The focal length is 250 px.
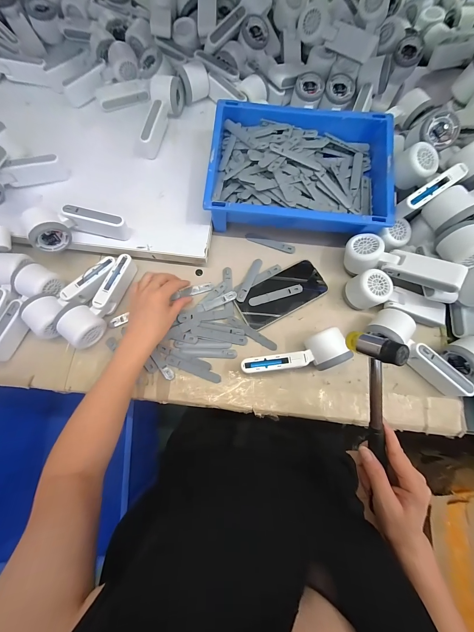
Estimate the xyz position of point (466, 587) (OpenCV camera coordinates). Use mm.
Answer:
(483, 573, 553)

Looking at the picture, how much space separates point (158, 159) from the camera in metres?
0.478

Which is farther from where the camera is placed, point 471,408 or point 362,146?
point 362,146

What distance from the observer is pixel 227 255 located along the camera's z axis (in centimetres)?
47.2

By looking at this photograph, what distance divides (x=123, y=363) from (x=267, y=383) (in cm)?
22.4

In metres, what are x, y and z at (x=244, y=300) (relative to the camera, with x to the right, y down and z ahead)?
(0.012, -0.027, 0.436)

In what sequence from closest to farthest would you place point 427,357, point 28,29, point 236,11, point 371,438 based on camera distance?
point 371,438 < point 427,357 < point 236,11 < point 28,29

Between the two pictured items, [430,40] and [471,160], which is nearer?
[471,160]

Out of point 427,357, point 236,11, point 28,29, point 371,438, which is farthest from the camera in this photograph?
point 28,29

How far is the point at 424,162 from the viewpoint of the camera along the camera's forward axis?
1.315ft

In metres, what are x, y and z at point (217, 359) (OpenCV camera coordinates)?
(-0.035, 0.073, 0.417)

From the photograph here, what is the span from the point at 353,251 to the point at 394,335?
0.487 ft

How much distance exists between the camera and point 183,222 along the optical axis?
0.451 meters

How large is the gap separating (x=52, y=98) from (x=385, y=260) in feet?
2.471

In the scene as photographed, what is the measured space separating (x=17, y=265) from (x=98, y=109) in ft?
1.218

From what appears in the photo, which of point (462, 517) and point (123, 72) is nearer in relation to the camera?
point (123, 72)

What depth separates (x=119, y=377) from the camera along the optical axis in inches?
13.45

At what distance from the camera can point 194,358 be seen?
41.5 cm

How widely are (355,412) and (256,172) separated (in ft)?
1.409

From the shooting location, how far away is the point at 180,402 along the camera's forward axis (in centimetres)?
39.9

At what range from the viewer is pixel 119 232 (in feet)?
1.347

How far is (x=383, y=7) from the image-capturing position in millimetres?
506

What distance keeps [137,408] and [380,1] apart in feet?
3.695
